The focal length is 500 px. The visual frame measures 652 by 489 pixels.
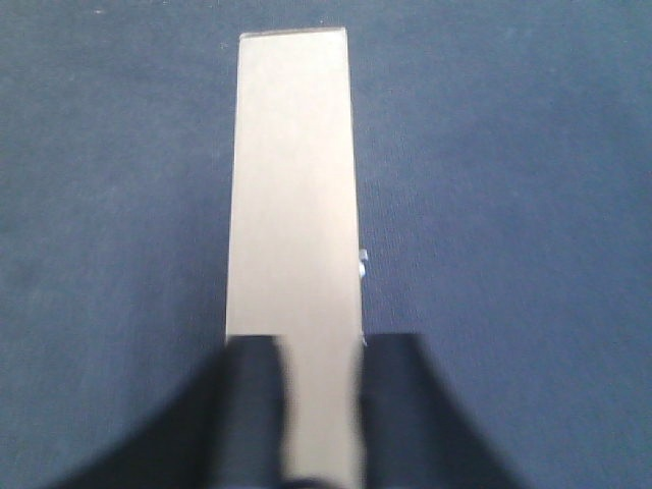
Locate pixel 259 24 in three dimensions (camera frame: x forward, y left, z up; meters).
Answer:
(0.459, 0.052, 0.183)

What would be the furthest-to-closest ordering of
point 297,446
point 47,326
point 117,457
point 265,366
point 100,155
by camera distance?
point 100,155 > point 47,326 > point 297,446 > point 265,366 > point 117,457

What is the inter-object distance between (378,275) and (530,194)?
0.135m

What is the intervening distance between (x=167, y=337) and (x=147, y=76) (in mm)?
230

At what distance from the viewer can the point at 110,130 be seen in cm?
41.5

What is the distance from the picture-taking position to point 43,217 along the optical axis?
15.09 inches

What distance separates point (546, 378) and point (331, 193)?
0.228 meters

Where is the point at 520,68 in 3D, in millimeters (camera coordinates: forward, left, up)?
(435, -175, 135)

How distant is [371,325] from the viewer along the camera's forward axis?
0.341 meters

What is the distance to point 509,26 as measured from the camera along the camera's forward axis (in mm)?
455

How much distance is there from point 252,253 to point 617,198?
32.2cm

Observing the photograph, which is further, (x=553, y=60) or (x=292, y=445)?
(x=553, y=60)

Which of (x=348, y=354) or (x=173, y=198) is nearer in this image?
(x=348, y=354)

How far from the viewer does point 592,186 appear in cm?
38.6

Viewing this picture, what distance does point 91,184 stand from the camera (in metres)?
0.394

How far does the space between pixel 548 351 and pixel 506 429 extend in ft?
0.193

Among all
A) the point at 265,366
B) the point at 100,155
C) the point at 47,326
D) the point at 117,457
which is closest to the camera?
the point at 117,457

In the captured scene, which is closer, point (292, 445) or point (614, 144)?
point (292, 445)

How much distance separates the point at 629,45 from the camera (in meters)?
0.444

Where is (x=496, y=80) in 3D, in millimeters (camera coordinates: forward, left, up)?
(430, -153, 123)

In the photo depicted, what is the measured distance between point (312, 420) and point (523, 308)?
234 millimetres

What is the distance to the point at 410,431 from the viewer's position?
73 millimetres

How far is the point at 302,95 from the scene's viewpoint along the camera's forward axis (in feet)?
0.652
